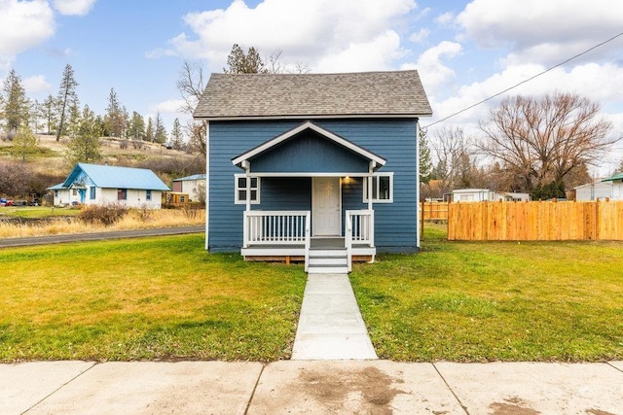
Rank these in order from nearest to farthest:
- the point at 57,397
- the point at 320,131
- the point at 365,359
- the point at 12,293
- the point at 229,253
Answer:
1. the point at 57,397
2. the point at 365,359
3. the point at 12,293
4. the point at 320,131
5. the point at 229,253

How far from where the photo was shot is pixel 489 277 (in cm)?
868

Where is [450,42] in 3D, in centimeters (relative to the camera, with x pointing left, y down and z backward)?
(-752, -897, -2019)

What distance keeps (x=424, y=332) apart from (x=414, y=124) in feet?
29.5

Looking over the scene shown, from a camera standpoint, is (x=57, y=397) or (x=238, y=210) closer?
(x=57, y=397)

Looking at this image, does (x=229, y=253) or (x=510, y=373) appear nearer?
(x=510, y=373)

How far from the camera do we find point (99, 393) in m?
3.48

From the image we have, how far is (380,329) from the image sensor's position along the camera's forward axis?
17.1ft

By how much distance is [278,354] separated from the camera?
4410 mm

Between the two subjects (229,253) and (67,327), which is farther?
(229,253)

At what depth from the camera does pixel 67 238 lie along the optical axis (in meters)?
17.8

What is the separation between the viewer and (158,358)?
4309mm

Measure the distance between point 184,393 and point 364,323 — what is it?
2.94 meters

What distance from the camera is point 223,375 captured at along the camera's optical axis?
12.6 ft

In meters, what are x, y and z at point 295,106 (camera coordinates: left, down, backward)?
(0.56, -3.55, -13.04)

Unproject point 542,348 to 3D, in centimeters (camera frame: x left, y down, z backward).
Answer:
(-278, 170, -448)

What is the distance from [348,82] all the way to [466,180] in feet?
131

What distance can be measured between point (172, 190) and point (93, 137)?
13.5 meters

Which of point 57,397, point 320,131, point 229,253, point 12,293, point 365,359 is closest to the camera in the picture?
point 57,397

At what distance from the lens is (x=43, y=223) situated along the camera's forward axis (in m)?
23.5

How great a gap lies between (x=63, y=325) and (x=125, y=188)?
130 feet

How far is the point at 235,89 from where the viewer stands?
14.1 m

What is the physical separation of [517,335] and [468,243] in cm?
1126
